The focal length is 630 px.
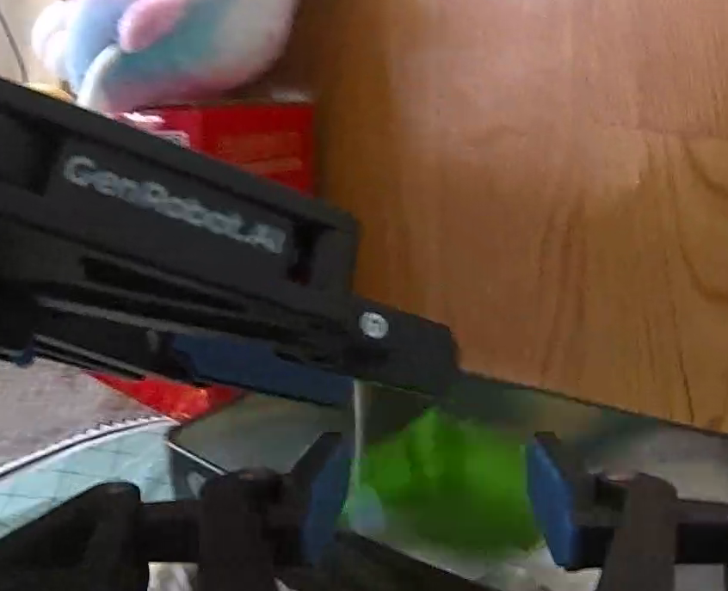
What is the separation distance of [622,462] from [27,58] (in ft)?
2.543

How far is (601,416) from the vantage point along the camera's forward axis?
235 mm

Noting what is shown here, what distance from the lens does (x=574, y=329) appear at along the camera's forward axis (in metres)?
0.344

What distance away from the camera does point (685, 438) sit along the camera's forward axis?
0.715 ft

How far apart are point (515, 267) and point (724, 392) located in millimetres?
137

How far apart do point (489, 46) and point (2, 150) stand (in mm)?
301

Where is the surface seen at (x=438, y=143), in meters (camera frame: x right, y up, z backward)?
(0.042, 0.088, -0.360)

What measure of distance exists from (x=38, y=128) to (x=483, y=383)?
0.221 meters

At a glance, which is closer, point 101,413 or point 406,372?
point 406,372

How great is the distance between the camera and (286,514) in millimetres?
89

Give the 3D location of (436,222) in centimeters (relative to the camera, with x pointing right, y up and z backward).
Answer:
(4.3, 4.3, -37.5)

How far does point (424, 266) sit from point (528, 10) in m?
0.164

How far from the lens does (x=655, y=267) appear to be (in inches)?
11.90

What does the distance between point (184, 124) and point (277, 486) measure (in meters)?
0.286

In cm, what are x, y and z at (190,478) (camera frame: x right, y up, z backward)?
(-5.7, -5.9, -19.8)

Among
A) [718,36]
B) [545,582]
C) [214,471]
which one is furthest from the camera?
[718,36]

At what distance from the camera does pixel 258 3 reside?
0.333 m

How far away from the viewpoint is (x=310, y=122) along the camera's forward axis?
15.61 inches

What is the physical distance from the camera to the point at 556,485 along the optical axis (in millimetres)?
99

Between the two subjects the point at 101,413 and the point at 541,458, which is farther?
the point at 101,413

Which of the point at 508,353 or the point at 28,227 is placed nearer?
the point at 28,227

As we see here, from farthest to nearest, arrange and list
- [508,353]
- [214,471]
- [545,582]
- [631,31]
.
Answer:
[508,353]
[631,31]
[214,471]
[545,582]

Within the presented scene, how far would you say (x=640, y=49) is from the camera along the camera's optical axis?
0.272 meters
